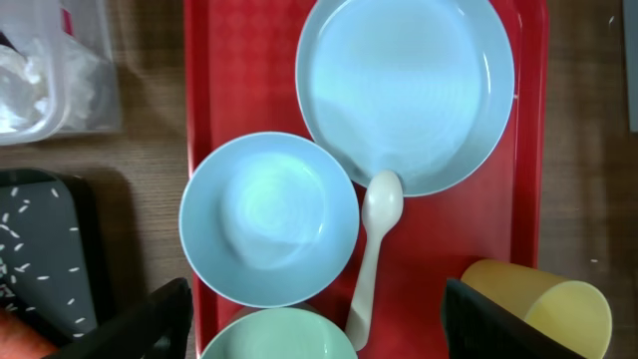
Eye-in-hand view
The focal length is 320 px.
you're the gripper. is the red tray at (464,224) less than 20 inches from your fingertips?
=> yes
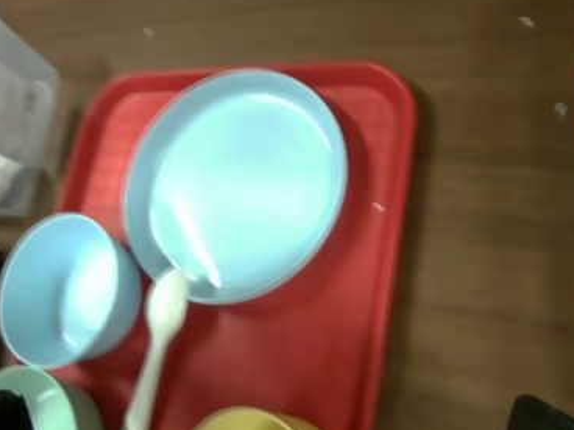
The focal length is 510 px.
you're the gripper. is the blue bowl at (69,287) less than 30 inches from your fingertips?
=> yes
